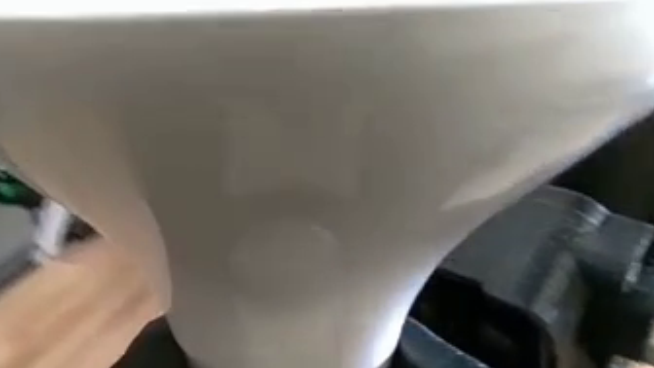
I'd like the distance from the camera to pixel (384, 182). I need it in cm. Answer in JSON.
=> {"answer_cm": 6}
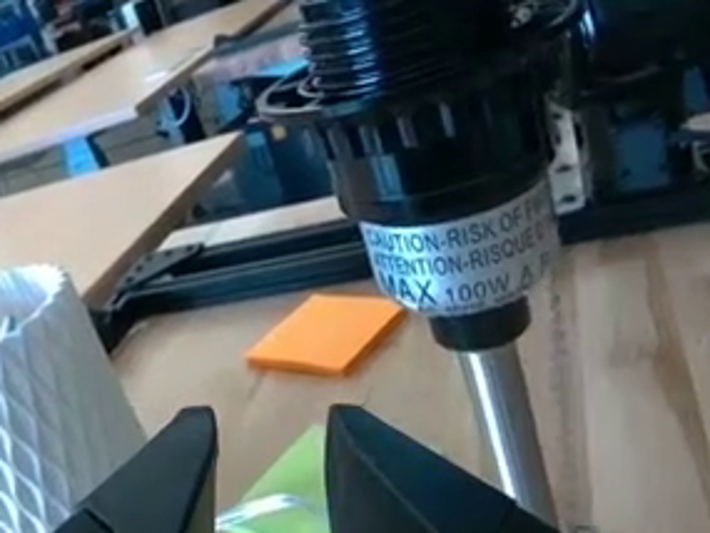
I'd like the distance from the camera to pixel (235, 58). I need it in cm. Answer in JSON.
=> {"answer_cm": 204}
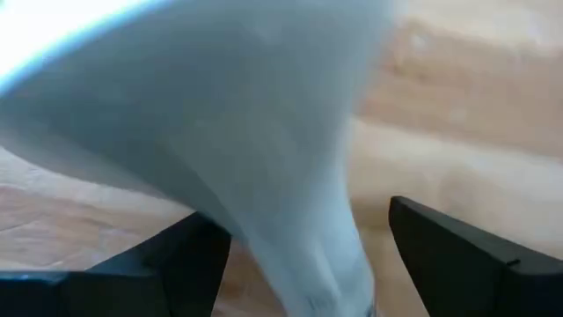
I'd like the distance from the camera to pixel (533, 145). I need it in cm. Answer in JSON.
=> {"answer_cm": 11}
